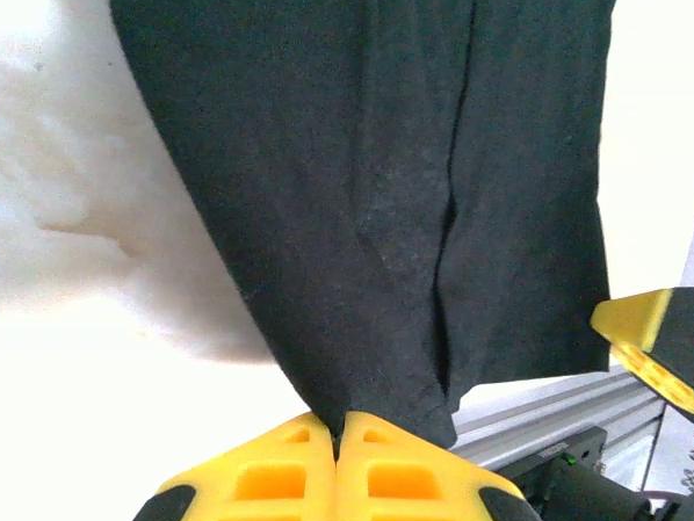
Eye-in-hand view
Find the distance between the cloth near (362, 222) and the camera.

6.8 in

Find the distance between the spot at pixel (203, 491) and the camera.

2.4 in

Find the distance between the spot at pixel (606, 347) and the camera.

10.3 in

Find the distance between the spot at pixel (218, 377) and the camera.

6.0 in

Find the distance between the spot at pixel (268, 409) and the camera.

6.7 in

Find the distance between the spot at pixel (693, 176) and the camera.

17.9 in

